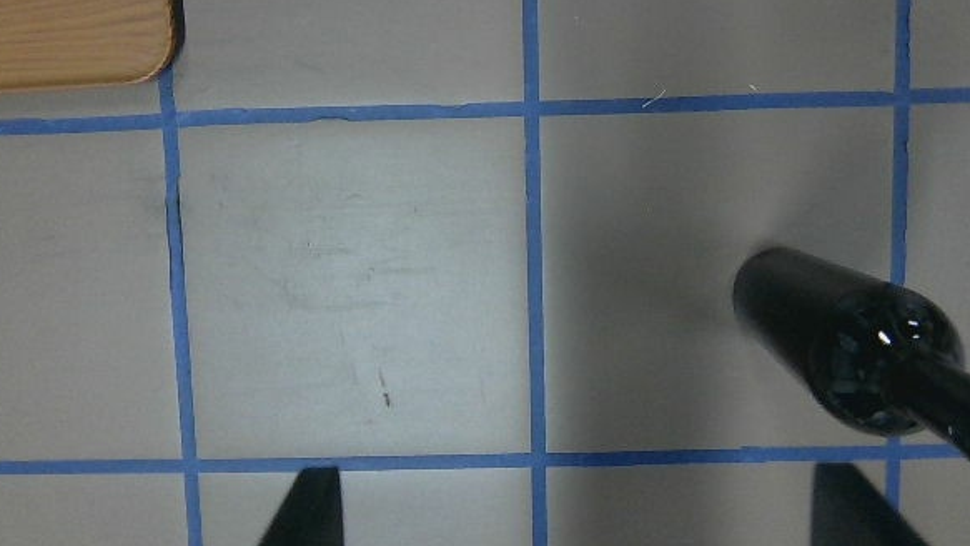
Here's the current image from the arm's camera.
Input: Estimate how far the bottle located at x=875, y=352 sits to the left or right of the gripper tips.
Output: right 150 mm
Input: Does the TCP fall short of the bottle located at x=875, y=352 after 300 mm along its heading?
Output: no
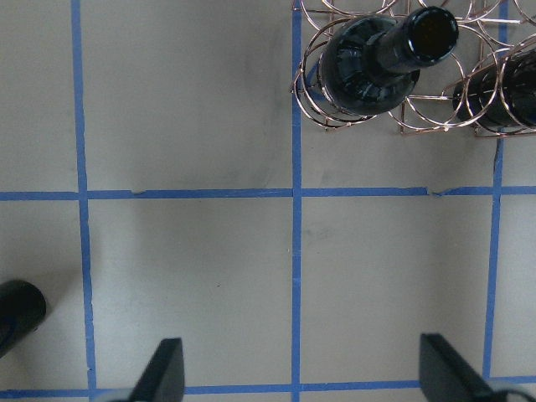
Input: Estimate how far the bottle located at x=371, y=60 sits to the left or right of the gripper tips.
Output: right 51 mm
Input: Does the TCP fall short of the bottle located at x=371, y=60 after 50 mm along its heading?
Output: yes
